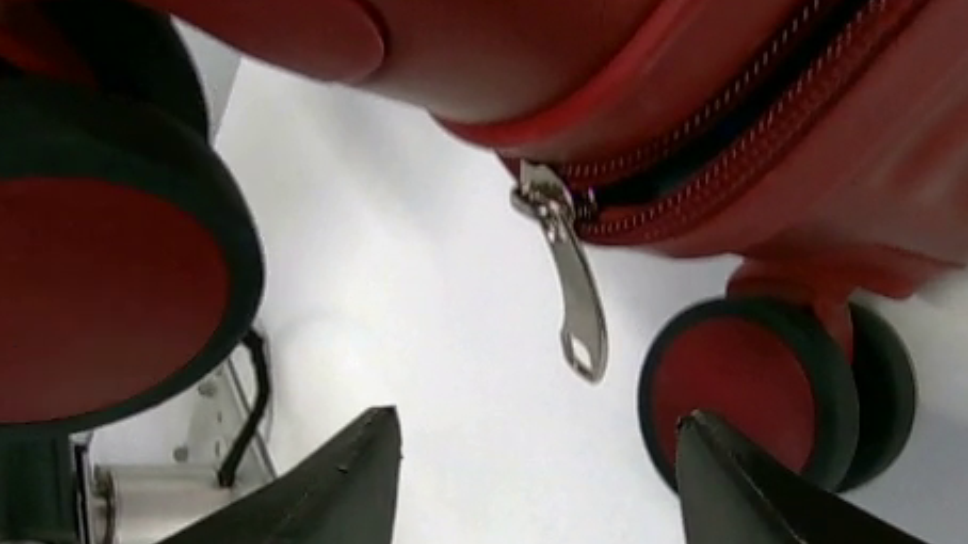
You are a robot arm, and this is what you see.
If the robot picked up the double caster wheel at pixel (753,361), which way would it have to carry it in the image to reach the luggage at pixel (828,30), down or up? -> up
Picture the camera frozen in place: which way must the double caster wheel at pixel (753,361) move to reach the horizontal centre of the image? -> left
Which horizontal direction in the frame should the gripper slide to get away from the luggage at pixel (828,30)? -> left
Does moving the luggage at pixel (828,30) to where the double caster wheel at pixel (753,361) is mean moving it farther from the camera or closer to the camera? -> farther
